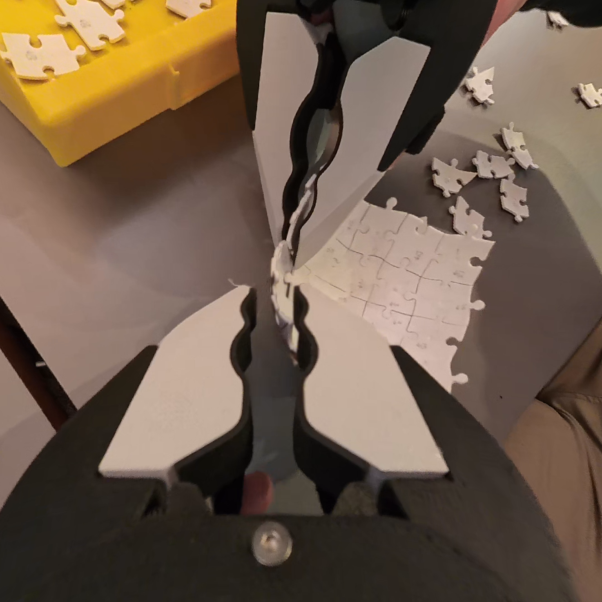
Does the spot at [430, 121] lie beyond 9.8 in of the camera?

No

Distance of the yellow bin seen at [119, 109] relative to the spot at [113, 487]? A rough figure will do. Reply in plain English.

The distance is about 6 in.

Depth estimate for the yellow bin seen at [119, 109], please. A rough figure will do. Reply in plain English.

Depth: 5 in.

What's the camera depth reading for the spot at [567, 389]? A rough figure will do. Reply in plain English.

About 16 in.

